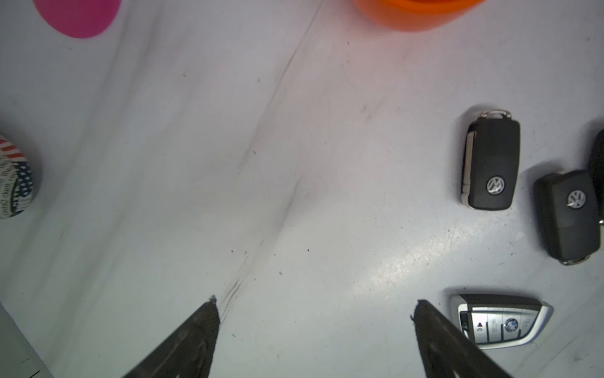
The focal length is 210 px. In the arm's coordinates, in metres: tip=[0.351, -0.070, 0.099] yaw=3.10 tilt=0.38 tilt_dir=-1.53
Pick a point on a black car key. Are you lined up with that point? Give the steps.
Black car key: pixel (491, 159)
Going straight down, the gripper lands at: (313, 242)
Gap right in the picture ~ 0.127 m
Gap up in the picture ~ 0.064 m
Picture right, in the arm's axes = (cos(yaw), sin(yaw)) = (cos(3.10), sin(3.10)) = (-0.999, 0.042)
Picture up, in the arm's axes = (-sin(yaw), cos(yaw)) = (-0.042, -0.999)
Move = gap right * picture right + gap up * picture up = 0.127 * (-0.999, 0.042) + 0.064 * (-0.042, -0.999) = (-0.130, -0.059) m
New position = tip + move = (0.351, -0.070) + (-0.130, -0.059) = (0.221, -0.129) m
Distance to move = sqrt((-0.130)**2 + (-0.059)**2) = 0.143 m
Lined up (within 0.02 m)? 0.143 >= 0.02, so no
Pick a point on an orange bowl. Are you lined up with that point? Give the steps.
Orange bowl: pixel (399, 14)
Going straight down, the gripper lands at: (313, 242)
Gap right in the picture ~ 0.045 m
Gap up in the picture ~ 0.133 m
Picture right, in the arm's axes = (cos(yaw), sin(yaw)) = (cos(3.10), sin(3.10)) = (-0.999, 0.042)
Picture up, in the arm's axes = (-sin(yaw), cos(yaw)) = (-0.042, -0.999)
Move = gap right * picture right + gap up * picture up = 0.045 * (-0.999, 0.042) + 0.133 * (-0.042, -0.999) = (-0.051, -0.131) m
New position = tip + move = (0.351, -0.070) + (-0.051, -0.131) = (0.300, -0.201) m
Distance to move = sqrt((-0.051)**2 + (-0.131)**2) = 0.141 m
Lined up (within 0.02 m)? 0.141 >= 0.02, so no
